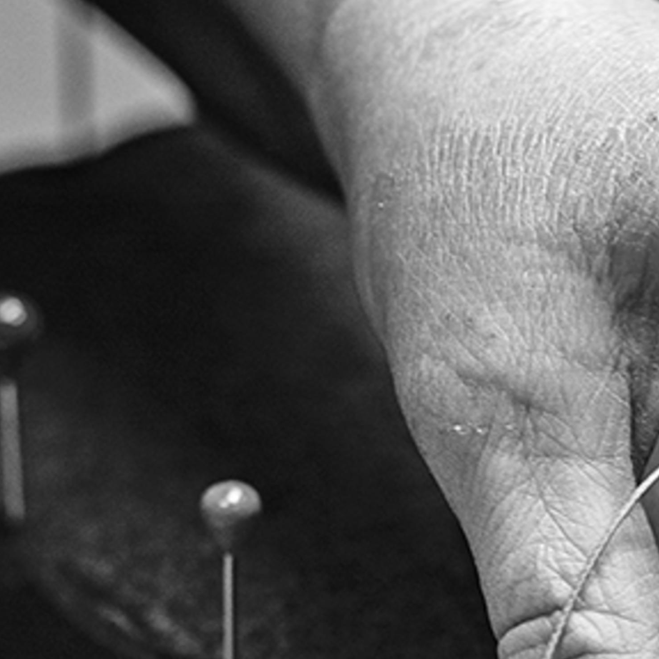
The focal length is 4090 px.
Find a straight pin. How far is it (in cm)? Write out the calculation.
Pixel: (6, 364)
Endpoints: (6, 293), (13, 522)
Size in pixels = √((13 - 6)² + (522 - 293)²) = 229 px
Actual size ≈ 2.9 cm
Depth = focal length · actual size / size in pixels = 4090 · 2.9 / 229 = 51.8 cm
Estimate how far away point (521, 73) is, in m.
0.468
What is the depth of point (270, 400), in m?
0.546
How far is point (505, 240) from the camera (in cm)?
45.9
